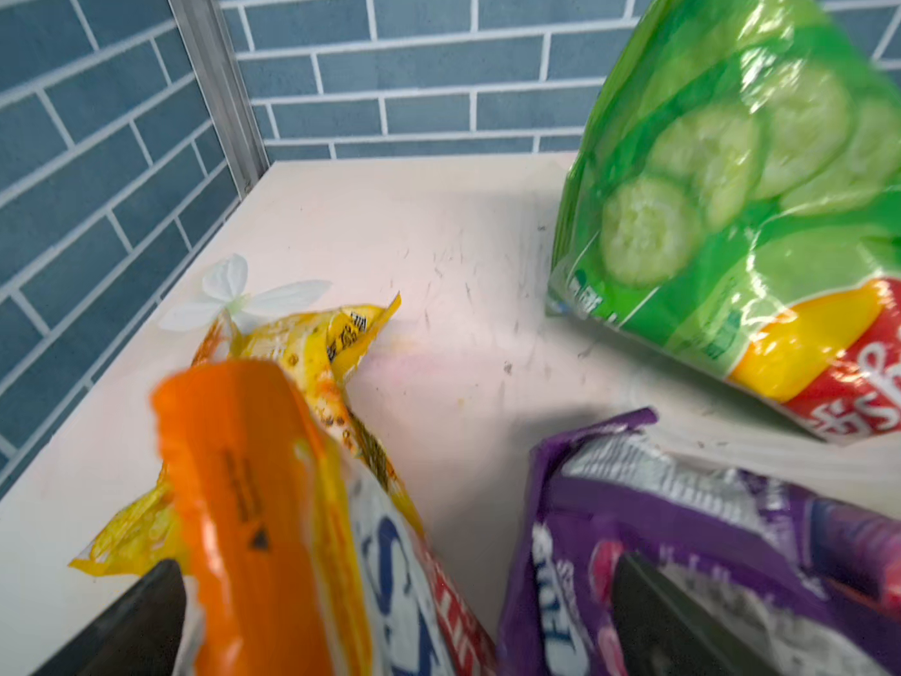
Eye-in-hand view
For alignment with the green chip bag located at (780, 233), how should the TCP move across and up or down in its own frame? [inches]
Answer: right 5.2; up 1.7
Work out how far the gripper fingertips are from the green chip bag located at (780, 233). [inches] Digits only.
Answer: 6.4
